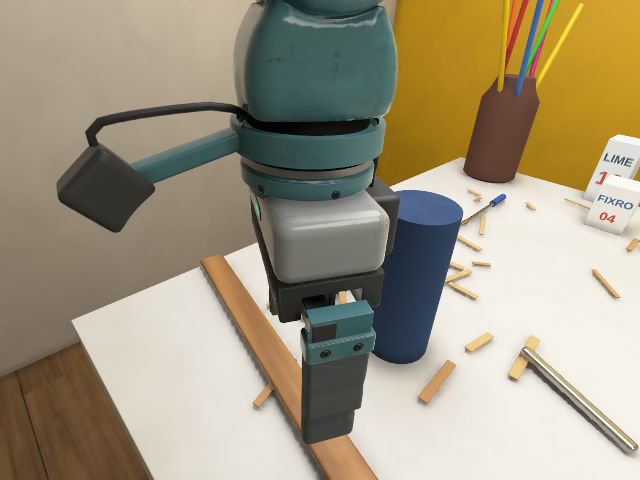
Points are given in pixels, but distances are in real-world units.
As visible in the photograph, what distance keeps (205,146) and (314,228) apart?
0.055m

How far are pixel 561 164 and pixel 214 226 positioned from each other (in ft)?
5.652

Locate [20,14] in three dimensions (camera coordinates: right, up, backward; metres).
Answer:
(-0.858, 0.646, -1.029)

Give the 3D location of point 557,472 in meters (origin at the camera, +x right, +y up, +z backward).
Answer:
(0.299, -0.293, -0.453)

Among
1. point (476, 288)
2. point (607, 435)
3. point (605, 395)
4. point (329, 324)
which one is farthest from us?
point (476, 288)

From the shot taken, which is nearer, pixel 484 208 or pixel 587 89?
pixel 484 208

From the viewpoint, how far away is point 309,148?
13.5 centimetres

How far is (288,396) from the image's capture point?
0.506m

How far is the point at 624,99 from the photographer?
4.916 feet

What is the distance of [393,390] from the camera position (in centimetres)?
54.5

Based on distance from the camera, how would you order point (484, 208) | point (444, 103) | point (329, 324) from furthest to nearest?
point (444, 103), point (484, 208), point (329, 324)

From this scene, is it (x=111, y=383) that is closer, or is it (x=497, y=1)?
(x=111, y=383)

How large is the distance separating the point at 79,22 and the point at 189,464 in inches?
51.84

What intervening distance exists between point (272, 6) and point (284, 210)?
0.069m

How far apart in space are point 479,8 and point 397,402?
6.453 ft

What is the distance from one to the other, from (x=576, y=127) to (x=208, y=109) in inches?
78.49

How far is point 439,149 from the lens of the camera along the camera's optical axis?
2171mm

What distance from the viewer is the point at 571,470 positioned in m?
0.455

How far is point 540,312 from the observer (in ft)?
2.318

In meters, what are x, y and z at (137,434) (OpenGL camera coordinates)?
(-0.241, -0.257, -0.474)

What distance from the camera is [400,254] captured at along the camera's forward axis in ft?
1.593

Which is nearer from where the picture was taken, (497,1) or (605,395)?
(605,395)

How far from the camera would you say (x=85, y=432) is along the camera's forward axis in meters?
1.213
